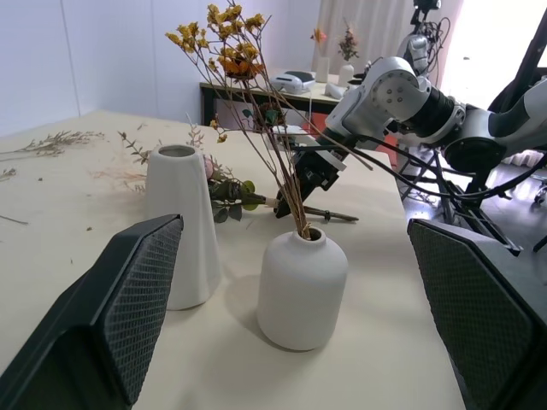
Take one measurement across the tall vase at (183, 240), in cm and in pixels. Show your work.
Physical size ~ 14.4 cm
Endpoints: (167, 145), (194, 305)
Size in pixels = sqrt((194 - 167)**2 + (305 - 145)**2) = 162 px
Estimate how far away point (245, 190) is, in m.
0.47
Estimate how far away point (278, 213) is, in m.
0.47
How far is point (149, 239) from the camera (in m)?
0.08
